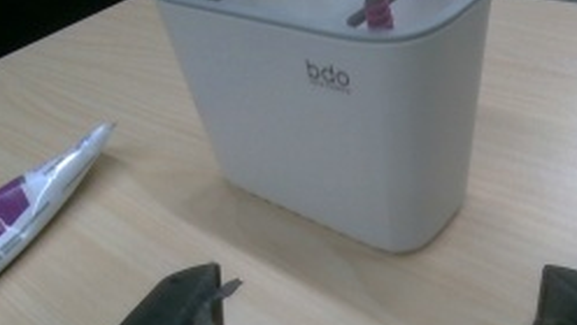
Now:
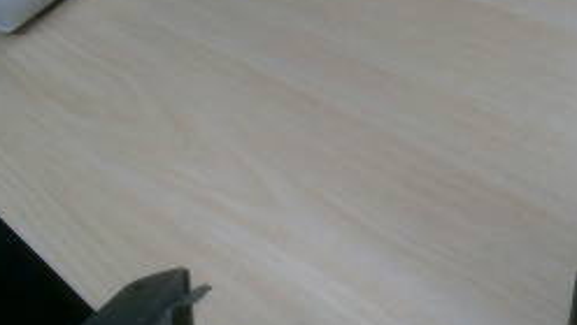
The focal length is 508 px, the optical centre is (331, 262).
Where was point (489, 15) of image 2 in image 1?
out of view
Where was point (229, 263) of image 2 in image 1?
out of view
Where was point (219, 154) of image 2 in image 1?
out of view
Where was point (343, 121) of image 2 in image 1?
out of view
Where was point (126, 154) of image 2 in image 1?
out of view
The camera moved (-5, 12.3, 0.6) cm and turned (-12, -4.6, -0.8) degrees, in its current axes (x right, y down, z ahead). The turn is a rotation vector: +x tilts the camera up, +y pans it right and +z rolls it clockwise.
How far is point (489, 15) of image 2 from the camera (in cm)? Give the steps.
In image 1: out of view, so can't triangulate
Depth: about 19.9 cm
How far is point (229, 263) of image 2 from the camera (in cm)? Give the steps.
In image 1: out of view, so can't triangulate
Depth: about 16.0 cm
